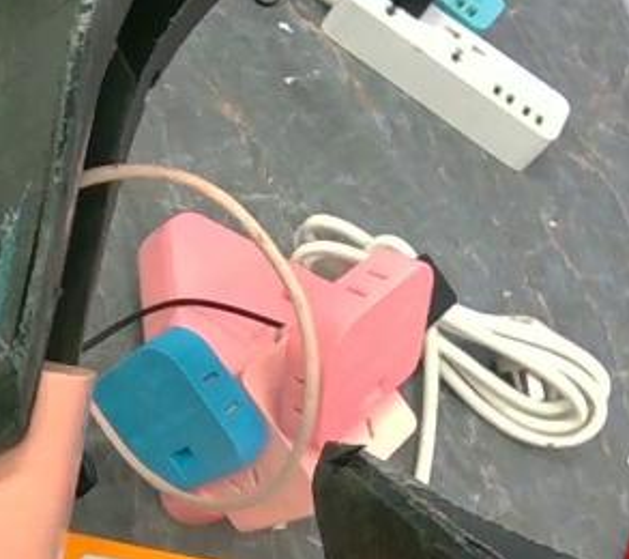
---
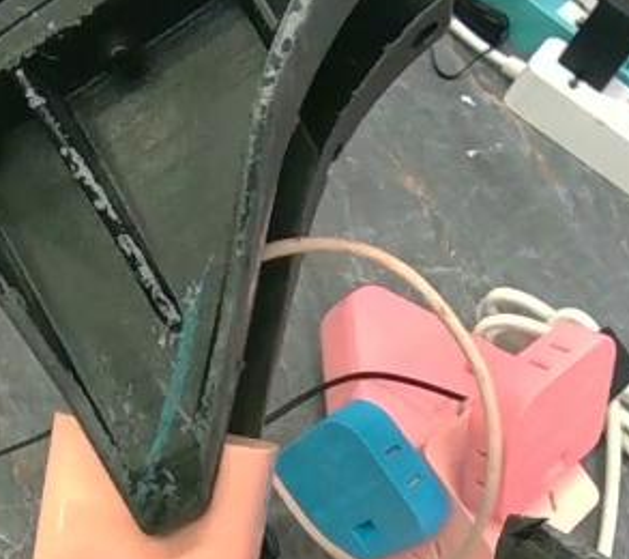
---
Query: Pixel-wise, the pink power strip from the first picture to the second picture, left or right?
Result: Right.
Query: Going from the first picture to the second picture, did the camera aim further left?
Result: Yes.
